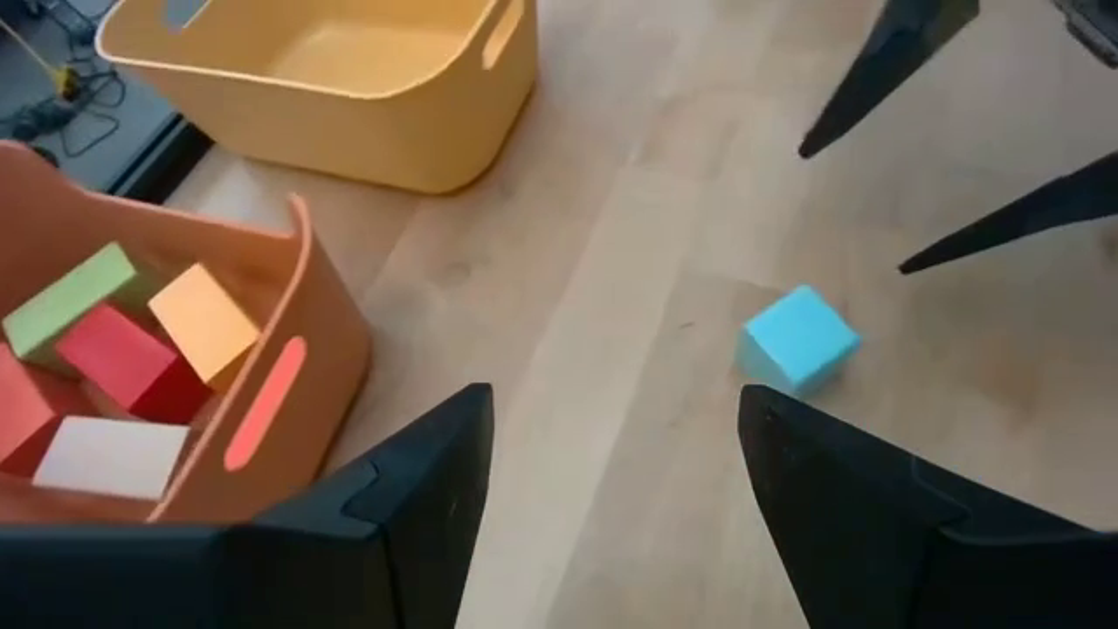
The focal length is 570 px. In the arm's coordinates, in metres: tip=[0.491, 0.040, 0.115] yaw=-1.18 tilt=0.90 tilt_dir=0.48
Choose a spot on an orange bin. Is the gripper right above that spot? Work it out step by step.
Orange bin: at (299, 352)
Where the gripper would land: (630, 533)
Offset right in the picture ≈ -0.113 m
Offset up in the picture ≈ 0.055 m
Picture right, in the arm's axes = (cos(yaw), sin(yaw)) = (cos(-1.18), sin(-1.18)) = (0.381, -0.925)
Picture up, in the arm's axes = (-sin(yaw), cos(yaw)) = (0.925, 0.381)
Move = offset right × picture right + offset up × picture up = -0.113 × (0.381, -0.925) + 0.055 × (0.925, 0.381) = (0.008, 0.125) m
Goal = tip + move = (0.491, 0.040) + (0.008, 0.125) = (0.499, 0.165) m
Length of the move = √(0.008² + 0.125²) = 0.125 m
Lined up (within 0.02 m)? 0.125 ≥ 0.02, so no
